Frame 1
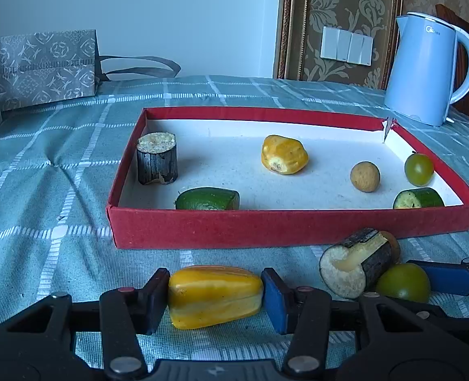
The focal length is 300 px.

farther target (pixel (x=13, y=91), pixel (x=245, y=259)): pixel (x=13, y=91)
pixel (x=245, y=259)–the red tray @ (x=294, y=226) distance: 0.037 m
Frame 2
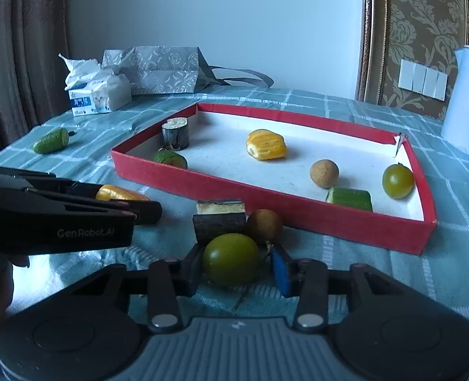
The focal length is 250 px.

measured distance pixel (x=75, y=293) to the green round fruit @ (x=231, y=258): 0.077 m
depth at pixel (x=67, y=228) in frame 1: 0.193 m
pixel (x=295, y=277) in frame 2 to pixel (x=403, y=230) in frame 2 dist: 0.117 m
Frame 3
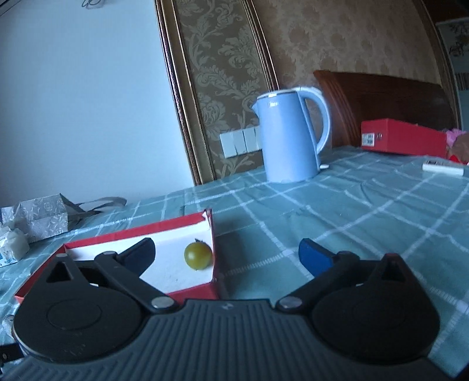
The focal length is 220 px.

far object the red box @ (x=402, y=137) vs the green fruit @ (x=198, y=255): the red box
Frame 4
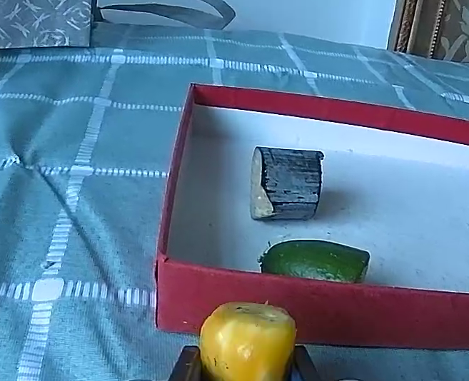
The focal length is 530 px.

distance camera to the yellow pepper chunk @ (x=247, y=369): 0.123 m
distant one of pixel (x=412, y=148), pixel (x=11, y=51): pixel (x=11, y=51)
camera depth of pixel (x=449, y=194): 0.320 m
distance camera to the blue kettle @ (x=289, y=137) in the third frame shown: 0.514 m
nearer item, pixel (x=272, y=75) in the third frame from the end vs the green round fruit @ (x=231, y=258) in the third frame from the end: the green round fruit @ (x=231, y=258) in the third frame from the end
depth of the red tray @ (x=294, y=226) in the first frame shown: 0.186 m
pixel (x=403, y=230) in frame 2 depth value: 0.151 m
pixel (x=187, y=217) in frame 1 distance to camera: 0.172 m
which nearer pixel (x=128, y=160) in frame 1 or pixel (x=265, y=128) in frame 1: pixel (x=128, y=160) in frame 1
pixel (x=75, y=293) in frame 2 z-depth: 0.063 m
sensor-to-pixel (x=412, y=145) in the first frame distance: 0.325 m
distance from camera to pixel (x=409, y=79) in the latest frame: 0.562 m
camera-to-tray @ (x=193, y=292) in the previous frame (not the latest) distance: 0.184 m
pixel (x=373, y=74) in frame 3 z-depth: 0.909 m
